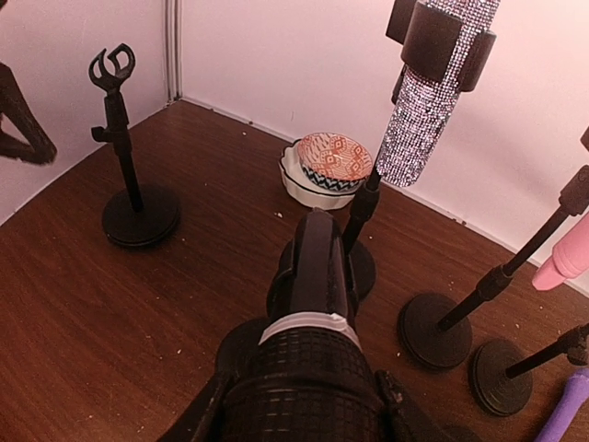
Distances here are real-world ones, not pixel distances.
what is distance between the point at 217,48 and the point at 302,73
Around 19.5cm
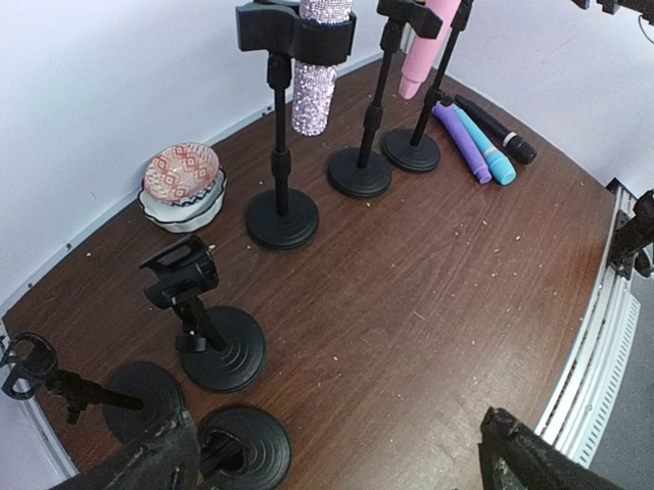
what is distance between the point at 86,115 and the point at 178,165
Around 17.3cm
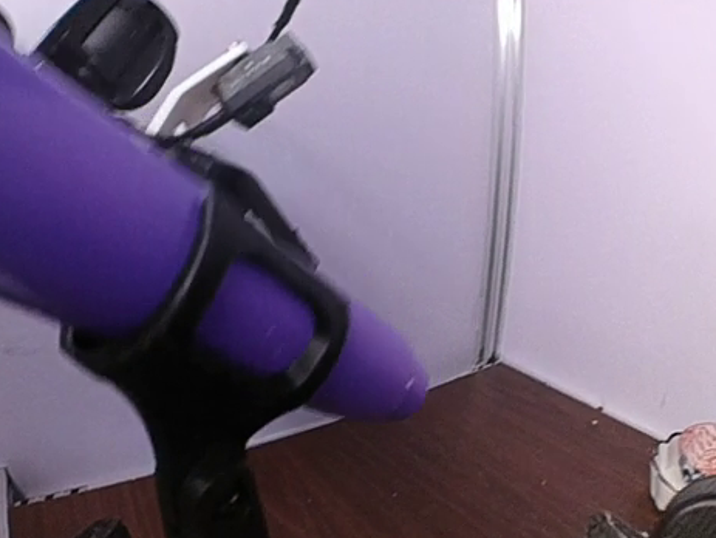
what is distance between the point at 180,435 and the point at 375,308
Around 60.8cm
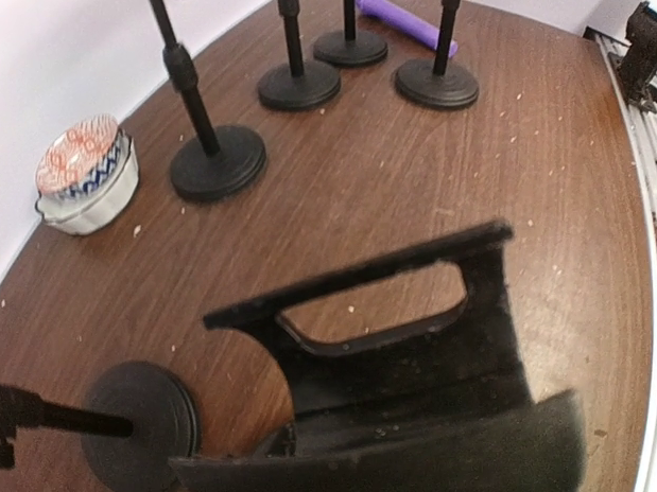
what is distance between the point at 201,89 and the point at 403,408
Around 51.4cm
